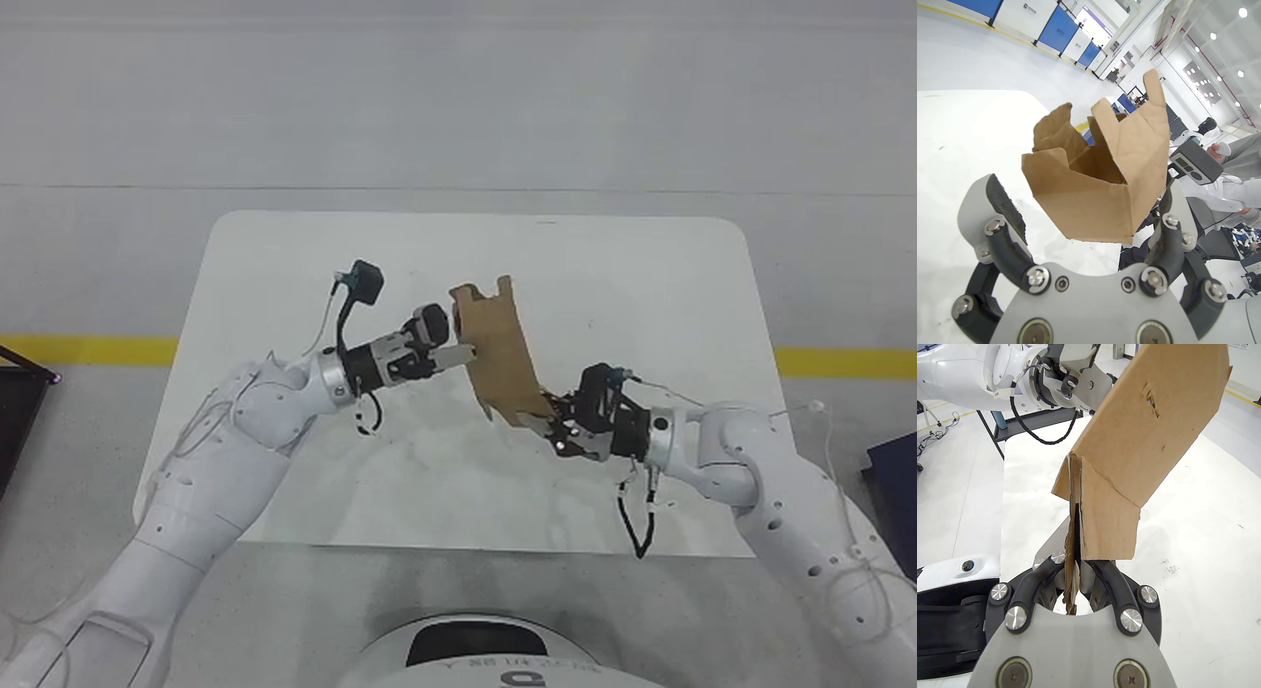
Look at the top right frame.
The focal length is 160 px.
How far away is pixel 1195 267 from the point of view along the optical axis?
6.8 centimetres

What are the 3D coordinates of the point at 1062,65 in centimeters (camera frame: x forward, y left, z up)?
(409.0, 70.9, 279.1)

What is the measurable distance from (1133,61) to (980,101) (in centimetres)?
793.8

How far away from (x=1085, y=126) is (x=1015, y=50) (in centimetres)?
172.2

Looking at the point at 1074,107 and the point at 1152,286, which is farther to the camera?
the point at 1074,107

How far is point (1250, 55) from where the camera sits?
415.0 centimetres

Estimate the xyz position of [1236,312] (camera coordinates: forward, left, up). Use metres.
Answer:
(0.261, -0.295, -0.282)

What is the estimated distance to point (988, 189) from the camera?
0.277ft

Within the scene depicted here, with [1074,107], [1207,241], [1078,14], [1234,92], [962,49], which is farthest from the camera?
[1234,92]

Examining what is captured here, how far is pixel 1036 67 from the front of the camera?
274.9 cm

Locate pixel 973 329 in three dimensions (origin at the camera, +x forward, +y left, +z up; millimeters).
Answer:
(54, 45, -61)

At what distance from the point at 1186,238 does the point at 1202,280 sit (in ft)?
0.06

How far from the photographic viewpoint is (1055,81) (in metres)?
3.01

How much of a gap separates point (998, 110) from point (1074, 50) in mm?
5644

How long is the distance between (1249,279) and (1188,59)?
7.92 meters

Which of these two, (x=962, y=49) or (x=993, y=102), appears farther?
(x=962, y=49)

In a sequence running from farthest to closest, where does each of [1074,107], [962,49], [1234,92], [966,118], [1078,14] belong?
[1234,92] → [1078,14] → [1074,107] → [962,49] → [966,118]

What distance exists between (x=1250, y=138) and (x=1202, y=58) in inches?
293.92

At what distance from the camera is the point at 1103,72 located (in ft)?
20.70

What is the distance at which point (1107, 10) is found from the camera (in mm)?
5292

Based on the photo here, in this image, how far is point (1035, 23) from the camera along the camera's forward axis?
3.13 metres

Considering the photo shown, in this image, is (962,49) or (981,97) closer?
(981,97)

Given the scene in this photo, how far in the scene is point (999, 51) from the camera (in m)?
2.17
